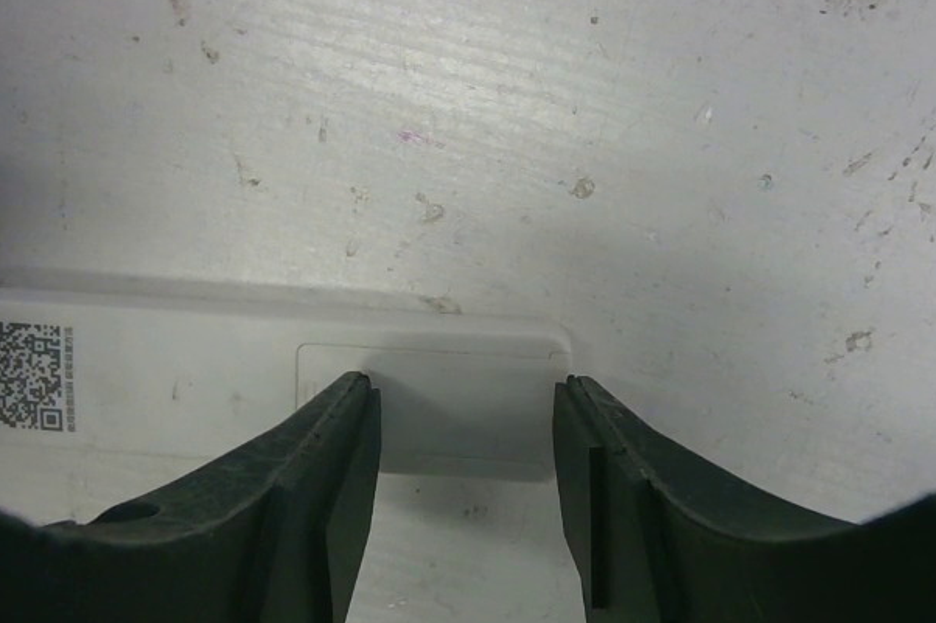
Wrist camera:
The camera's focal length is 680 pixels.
how far from the QR code label are the gripper tips right now
Measure in inches. 4.1
